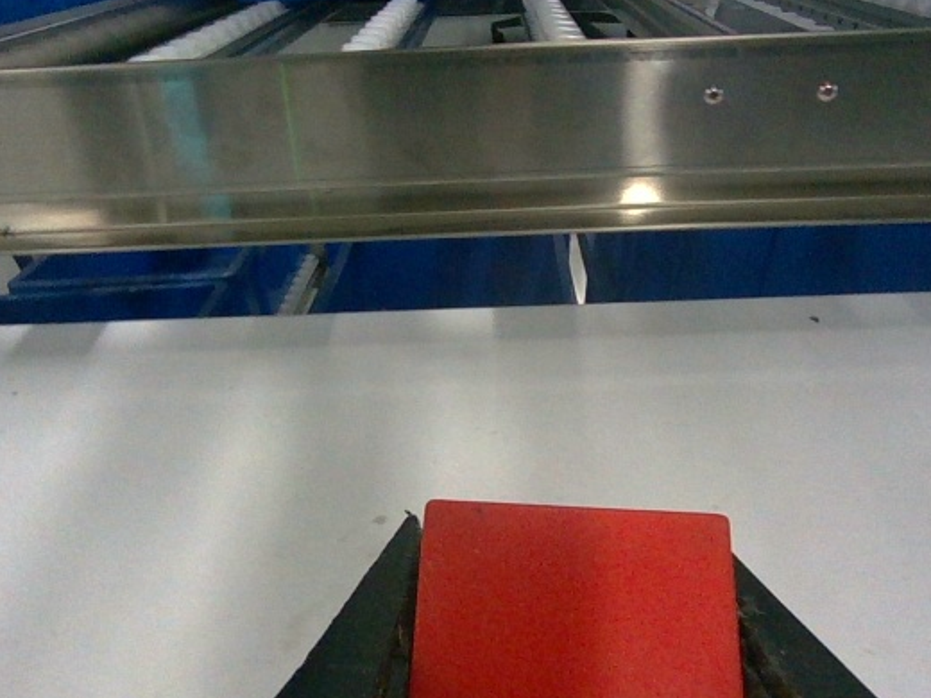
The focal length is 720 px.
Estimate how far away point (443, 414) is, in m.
0.42
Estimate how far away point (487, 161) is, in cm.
38.3
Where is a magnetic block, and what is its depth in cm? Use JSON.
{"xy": [575, 655], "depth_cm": 7.5}
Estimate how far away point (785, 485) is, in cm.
37.5
